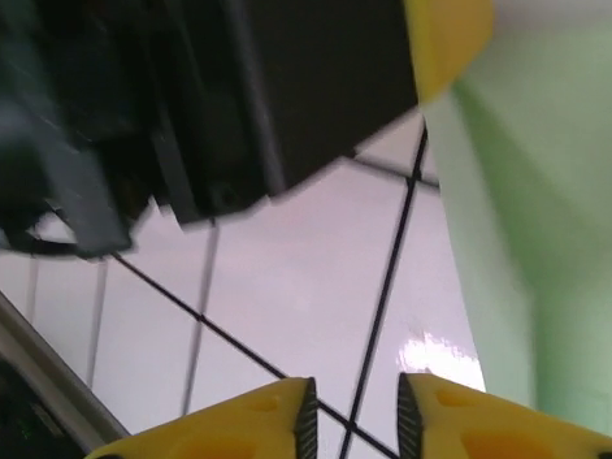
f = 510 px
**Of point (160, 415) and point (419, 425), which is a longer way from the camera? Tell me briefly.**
Probably point (160, 415).

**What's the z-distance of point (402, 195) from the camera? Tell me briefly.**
It's 0.181 meters away.

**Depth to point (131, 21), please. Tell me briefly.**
Close to 0.099 meters.

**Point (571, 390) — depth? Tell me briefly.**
Estimated at 0.146 meters.

